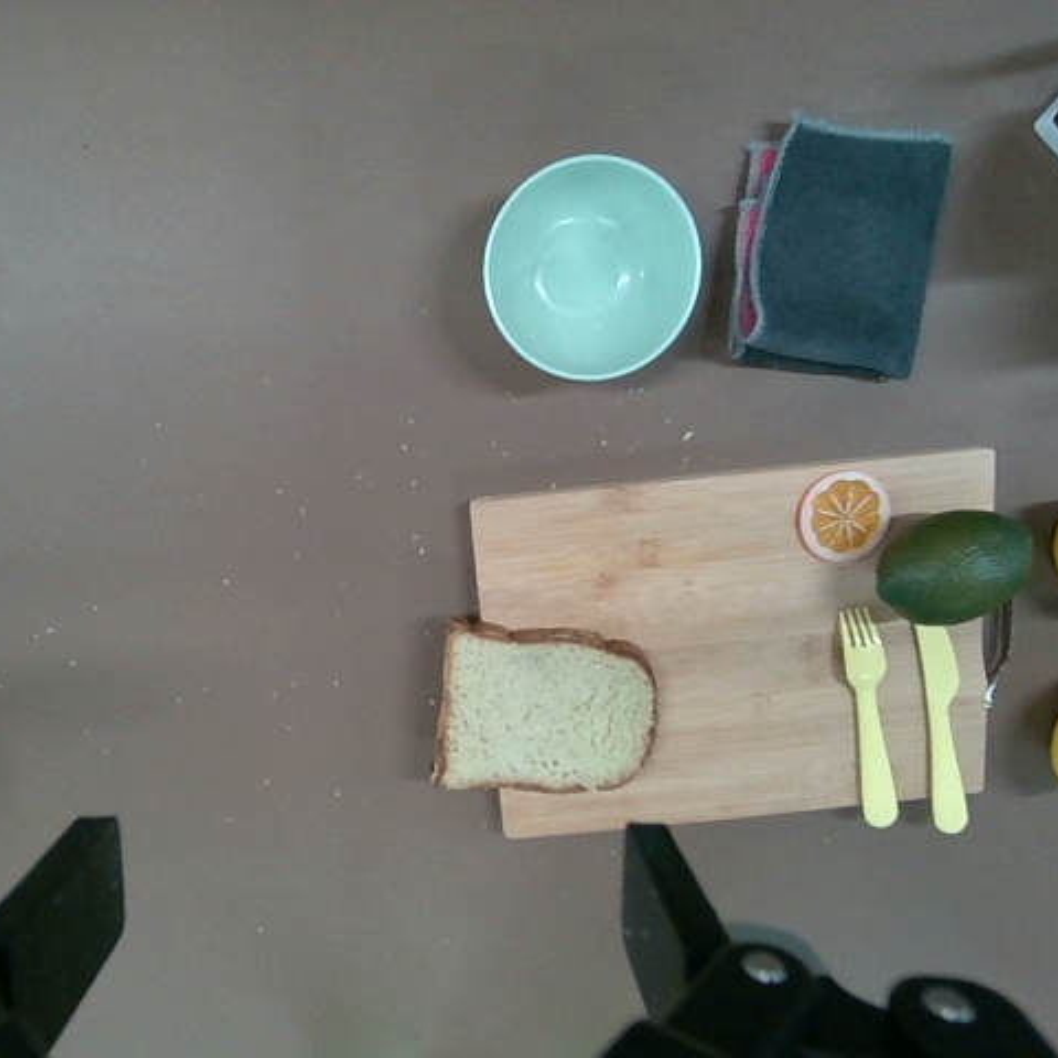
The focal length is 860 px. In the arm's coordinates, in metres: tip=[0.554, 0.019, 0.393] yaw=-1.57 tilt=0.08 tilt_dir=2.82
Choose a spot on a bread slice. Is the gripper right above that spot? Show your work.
Bread slice: at (547, 706)
Going straight down, the gripper lands at: (428, 508)
Error right in the image ≈ 0.077 m
Error up in the image ≈ -0.126 m
Image right, in the arm's axes = (cos(yaw), sin(yaw)) = (cos(-1.57), sin(-1.57)) = (0.001, -1.000)
Image up, in the arm's axes = (-sin(yaw), cos(yaw)) = (1.000, 0.001)
Move = error right · image right + error up · image up = 0.077 · (0.001, -1.000) + (-0.126) · (1.000, 0.001) = (-0.126, -0.077) m
Target = tip + move = (0.554, 0.019) + (-0.126, -0.077) = (0.428, -0.058) m
Length of the move = √((-0.126)² + (-0.077)²) = 0.148 m
Lined up (within 0.02 m)? 0.148 ≥ 0.02, so no
